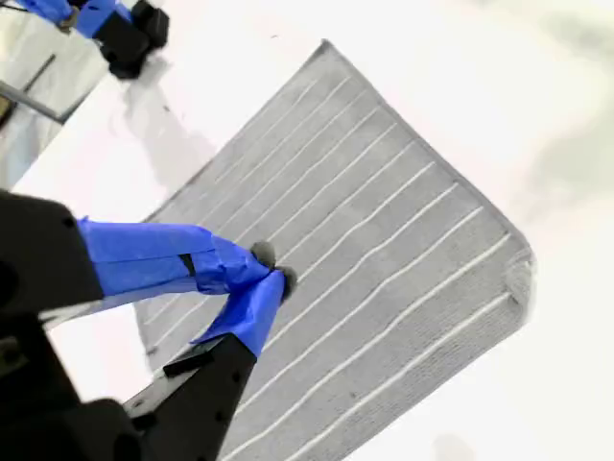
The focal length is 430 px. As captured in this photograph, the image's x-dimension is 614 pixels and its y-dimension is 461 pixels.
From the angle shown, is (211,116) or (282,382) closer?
(282,382)

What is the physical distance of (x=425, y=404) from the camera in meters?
0.260

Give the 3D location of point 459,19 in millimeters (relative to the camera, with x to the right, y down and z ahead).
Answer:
(105, -148, 307)

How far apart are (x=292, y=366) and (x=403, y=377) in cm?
7.8

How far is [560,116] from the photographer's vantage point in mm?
257

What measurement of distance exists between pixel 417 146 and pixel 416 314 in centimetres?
11.7

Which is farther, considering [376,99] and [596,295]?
[376,99]

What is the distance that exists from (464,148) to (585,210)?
0.265 feet

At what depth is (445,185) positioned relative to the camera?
0.289 m

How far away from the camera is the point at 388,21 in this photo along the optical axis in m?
0.340

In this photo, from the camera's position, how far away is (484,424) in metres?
0.243

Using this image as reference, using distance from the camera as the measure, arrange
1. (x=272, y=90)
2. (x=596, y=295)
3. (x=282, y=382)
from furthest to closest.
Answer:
(x=272, y=90), (x=282, y=382), (x=596, y=295)

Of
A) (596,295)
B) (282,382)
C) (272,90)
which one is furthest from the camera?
(272,90)

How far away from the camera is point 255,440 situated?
300mm

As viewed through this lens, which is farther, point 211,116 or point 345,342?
point 211,116

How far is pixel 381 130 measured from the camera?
32.8 cm

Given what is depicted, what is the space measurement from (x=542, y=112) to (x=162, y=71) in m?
0.404

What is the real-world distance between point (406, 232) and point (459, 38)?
0.462 feet

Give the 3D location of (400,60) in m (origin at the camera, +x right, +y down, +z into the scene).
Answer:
(0.068, -0.127, 0.327)

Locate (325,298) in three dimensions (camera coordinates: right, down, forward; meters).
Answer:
(0.011, 0.048, 0.308)

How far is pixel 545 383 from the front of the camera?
0.765 ft

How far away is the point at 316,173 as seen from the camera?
352 mm

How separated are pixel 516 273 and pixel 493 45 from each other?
0.152 meters
